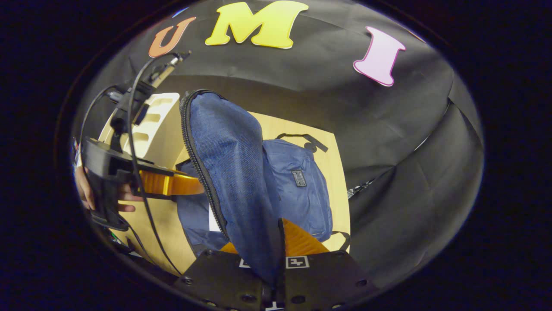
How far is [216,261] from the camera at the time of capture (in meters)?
0.065

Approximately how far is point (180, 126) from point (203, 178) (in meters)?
0.431

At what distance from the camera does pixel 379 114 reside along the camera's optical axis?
44.5cm

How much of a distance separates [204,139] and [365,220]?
2.945 ft

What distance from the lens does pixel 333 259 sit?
0.063 metres

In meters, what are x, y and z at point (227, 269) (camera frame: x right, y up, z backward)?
(-0.026, -0.065, -0.058)

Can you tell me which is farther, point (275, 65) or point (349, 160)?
point (349, 160)

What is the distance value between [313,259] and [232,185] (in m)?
0.069

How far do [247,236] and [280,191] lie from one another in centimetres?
27.8

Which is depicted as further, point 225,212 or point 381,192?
point 381,192

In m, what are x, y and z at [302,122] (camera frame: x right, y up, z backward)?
(0.132, 0.243, -0.609)

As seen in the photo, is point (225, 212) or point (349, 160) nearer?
point (225, 212)

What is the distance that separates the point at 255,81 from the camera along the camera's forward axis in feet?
1.491

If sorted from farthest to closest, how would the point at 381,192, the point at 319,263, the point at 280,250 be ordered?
the point at 381,192 → the point at 280,250 → the point at 319,263

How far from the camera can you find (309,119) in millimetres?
588

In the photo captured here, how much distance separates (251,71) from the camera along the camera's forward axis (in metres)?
0.414

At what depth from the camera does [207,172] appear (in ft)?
0.248

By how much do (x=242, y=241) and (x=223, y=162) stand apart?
0.172 feet

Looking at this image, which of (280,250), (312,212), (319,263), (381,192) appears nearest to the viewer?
(319,263)

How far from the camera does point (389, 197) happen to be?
0.567 metres

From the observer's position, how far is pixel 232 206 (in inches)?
2.85

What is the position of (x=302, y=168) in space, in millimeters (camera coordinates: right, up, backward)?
(79, 3, -389)

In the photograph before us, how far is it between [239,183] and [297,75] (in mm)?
521
